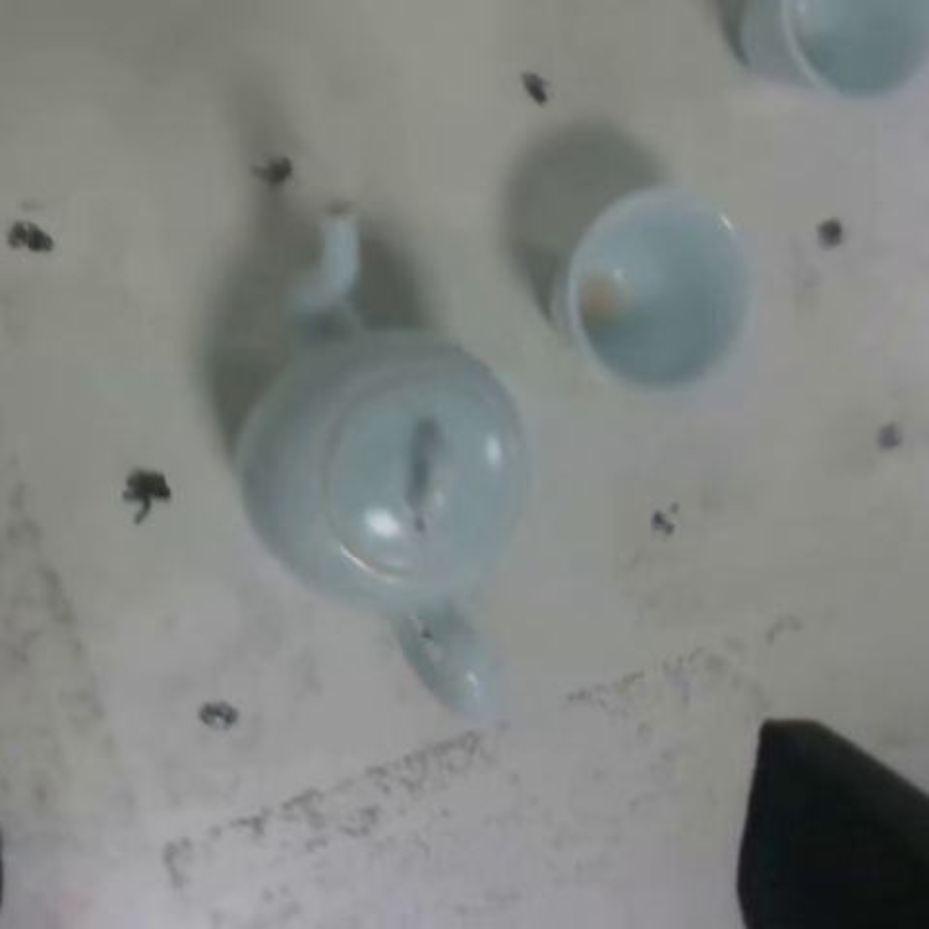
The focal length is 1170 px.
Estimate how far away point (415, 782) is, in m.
0.356
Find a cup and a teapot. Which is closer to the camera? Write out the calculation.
Cup: pixel (846, 47), depth ≈ 36.1 cm
Teapot: pixel (382, 453), depth ≈ 26.2 cm
Depths: 26.2 < 36.1
Closer: teapot
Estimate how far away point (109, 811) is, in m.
0.330
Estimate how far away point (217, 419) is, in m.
0.328
